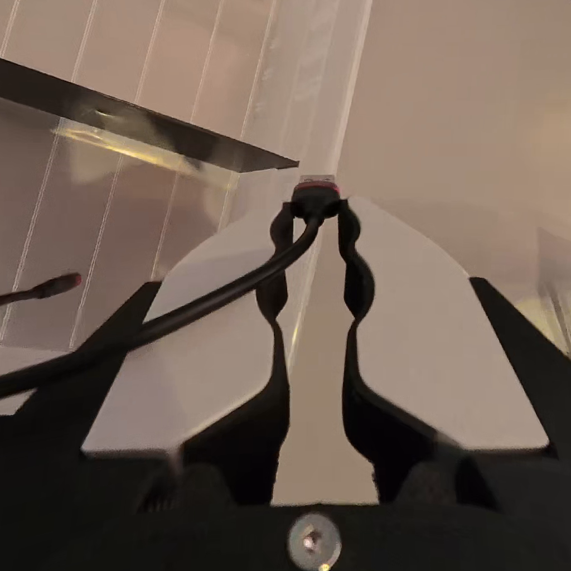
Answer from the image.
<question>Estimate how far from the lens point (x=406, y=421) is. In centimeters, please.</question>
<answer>6.9 centimeters</answer>
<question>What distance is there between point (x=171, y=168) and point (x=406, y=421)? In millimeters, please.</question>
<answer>252 millimeters</answer>
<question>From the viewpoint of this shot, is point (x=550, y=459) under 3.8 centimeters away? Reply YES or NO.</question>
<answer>NO</answer>
